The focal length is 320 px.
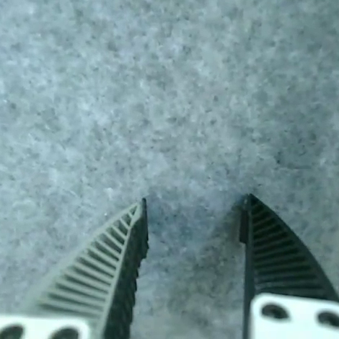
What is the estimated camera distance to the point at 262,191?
123mm

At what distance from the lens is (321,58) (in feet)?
0.361

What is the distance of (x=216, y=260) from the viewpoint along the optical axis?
0.429 feet

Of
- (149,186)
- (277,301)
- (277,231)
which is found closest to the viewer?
(277,301)

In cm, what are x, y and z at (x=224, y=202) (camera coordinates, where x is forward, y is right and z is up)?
(12.4, 2.1, -1.3)

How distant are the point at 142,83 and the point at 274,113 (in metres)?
0.048

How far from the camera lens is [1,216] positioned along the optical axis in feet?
0.414

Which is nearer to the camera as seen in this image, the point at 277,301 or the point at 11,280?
the point at 277,301

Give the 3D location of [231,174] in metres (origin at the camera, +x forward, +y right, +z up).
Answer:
(0.121, 0.023, -0.002)

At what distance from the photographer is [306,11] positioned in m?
0.106

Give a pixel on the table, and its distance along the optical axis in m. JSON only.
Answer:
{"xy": [170, 83], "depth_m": 0.113}

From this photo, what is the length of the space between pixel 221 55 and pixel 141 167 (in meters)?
0.049

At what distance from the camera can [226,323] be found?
0.455 feet

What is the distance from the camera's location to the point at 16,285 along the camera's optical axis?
134 mm

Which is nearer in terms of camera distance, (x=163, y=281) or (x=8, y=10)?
(x=8, y=10)

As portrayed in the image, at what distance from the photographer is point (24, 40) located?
4.36 inches

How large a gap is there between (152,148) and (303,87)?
57 millimetres

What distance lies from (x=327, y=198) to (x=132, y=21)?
9.6 cm
